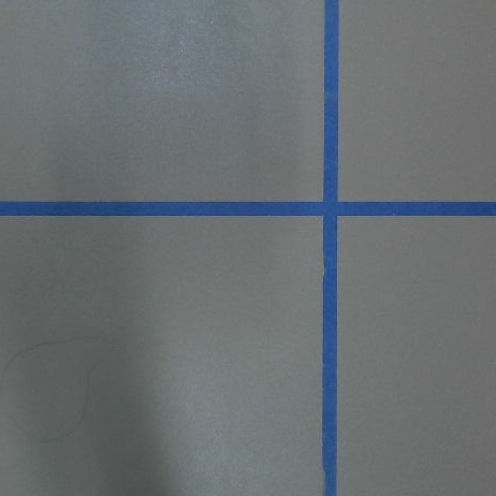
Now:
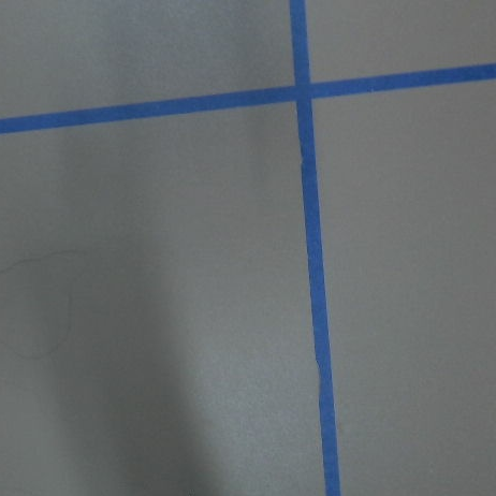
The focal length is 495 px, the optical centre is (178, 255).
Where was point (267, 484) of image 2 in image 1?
out of view
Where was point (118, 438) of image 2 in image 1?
out of view
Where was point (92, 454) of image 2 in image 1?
out of view
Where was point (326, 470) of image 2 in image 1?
out of view
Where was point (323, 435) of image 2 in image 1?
out of view
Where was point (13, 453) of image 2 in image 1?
out of view
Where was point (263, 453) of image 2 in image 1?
out of view
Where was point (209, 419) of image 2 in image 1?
out of view
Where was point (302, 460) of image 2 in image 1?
out of view
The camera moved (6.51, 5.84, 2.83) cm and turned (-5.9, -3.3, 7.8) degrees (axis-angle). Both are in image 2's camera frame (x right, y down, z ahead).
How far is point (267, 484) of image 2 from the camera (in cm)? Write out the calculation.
In image 1: out of view, so can't triangulate
Depth by eye: about 33.7 cm
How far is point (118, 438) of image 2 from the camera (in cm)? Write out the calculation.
In image 1: out of view, so can't triangulate
Depth by eye: about 33.8 cm
